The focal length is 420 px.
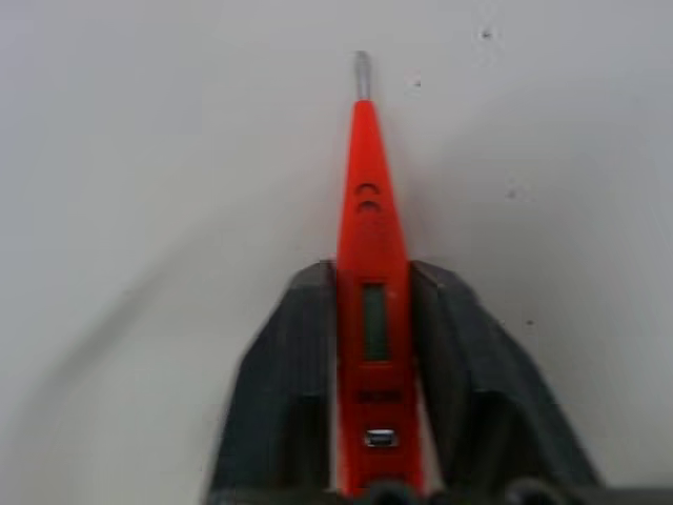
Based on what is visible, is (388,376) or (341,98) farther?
(341,98)

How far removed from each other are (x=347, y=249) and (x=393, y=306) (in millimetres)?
16

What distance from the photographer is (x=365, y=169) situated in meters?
0.094

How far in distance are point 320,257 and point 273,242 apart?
0.038 ft

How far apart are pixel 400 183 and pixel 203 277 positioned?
53 millimetres

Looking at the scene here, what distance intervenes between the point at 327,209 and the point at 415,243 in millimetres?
22

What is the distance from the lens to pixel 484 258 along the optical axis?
95 millimetres

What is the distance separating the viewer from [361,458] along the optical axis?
84 millimetres

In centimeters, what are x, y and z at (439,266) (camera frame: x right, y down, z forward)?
(2.4, 0.3, 9.5)

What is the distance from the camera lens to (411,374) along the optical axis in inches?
3.35

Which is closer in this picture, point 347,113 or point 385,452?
point 385,452

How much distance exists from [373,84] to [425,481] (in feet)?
0.309

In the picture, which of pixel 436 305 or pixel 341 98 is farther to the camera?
pixel 341 98

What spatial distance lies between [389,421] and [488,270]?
40 millimetres

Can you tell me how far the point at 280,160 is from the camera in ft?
0.330

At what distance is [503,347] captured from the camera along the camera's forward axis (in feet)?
0.219

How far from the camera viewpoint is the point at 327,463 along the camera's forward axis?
0.070m

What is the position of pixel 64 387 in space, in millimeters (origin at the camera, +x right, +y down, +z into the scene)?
(-67, 33, 101)

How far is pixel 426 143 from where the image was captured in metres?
0.102

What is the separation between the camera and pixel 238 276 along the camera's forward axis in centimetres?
10.0

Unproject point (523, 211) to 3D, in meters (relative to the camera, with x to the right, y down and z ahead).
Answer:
(0.045, -0.011, 0.099)
